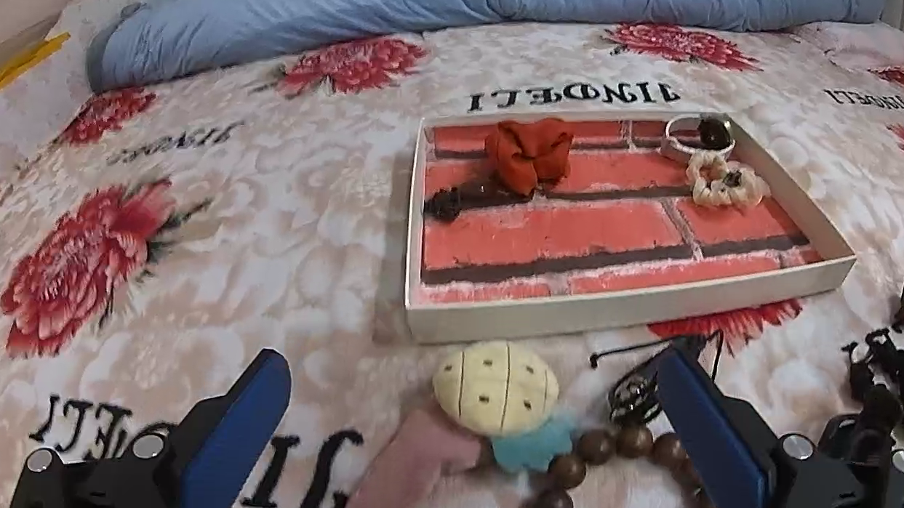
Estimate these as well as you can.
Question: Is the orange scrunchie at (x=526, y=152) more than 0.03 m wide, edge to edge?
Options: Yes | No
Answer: Yes

